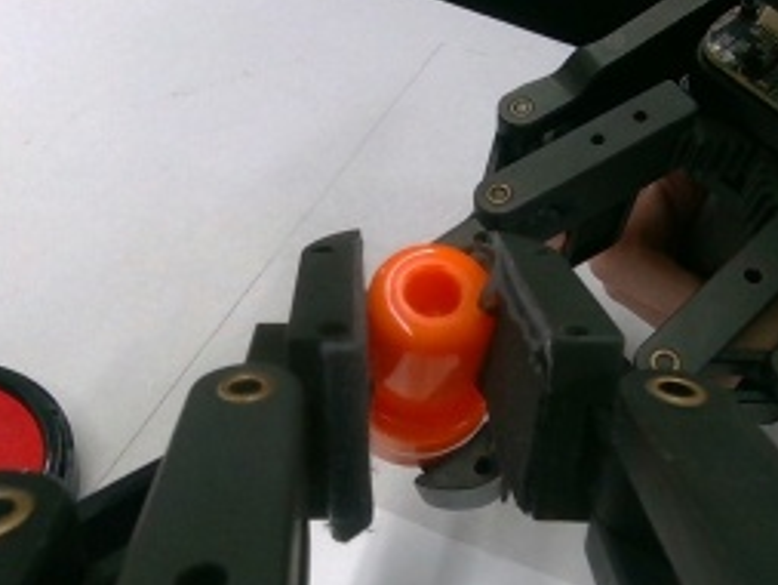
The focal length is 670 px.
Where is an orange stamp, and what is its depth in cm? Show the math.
Position in the image: (428, 346)
Edges: (428, 244), (434, 456)
Span in the image = √((434 - 428)² + (456 - 244)²) = 212 px
Actual span ≈ 3.3 cm
Distance from the camera = focal length · actual span / span in the image = 670 · 3.3 / 212 = 10.4 cm
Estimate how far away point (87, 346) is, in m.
0.21
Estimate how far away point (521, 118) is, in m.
0.14
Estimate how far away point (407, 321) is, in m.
0.10
